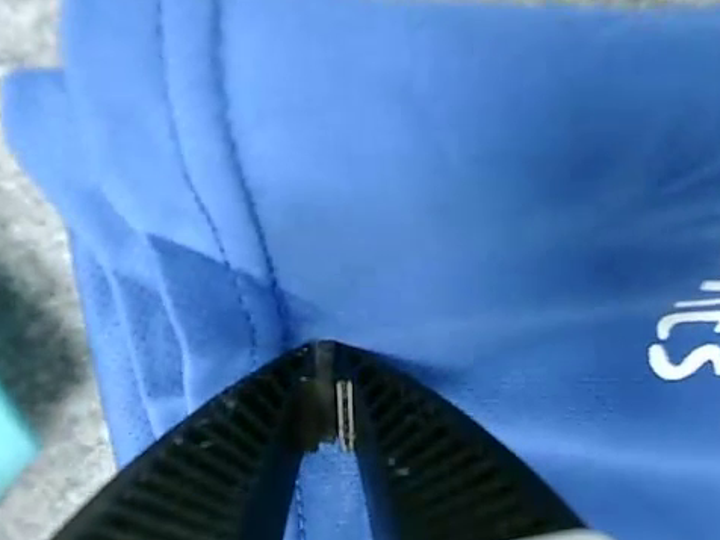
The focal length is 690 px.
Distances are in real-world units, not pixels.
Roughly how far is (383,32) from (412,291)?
1.60 inches

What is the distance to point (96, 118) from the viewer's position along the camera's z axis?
103 mm

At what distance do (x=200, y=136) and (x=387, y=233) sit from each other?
0.032 m

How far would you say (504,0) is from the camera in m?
0.097

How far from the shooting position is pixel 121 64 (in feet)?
0.327

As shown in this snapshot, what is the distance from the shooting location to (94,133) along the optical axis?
104 millimetres

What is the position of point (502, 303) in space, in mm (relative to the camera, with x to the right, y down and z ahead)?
(23, 5, 113)

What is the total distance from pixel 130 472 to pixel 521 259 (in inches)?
2.57

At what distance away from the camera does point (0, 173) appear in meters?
0.109

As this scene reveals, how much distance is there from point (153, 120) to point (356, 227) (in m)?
0.035

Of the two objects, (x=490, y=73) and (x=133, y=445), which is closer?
(x=490, y=73)

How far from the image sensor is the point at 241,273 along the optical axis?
113 millimetres

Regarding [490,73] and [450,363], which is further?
[450,363]

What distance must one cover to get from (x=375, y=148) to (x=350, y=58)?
1.4cm

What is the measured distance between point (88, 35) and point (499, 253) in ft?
0.227

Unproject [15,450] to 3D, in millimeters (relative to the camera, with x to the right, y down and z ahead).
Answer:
(-57, 30, 114)

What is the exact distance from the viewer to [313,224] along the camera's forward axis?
0.110m

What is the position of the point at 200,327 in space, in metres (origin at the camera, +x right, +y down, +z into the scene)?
(-0.026, 0.009, 0.112)

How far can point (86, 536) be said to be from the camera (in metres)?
0.085

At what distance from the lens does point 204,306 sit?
0.369ft
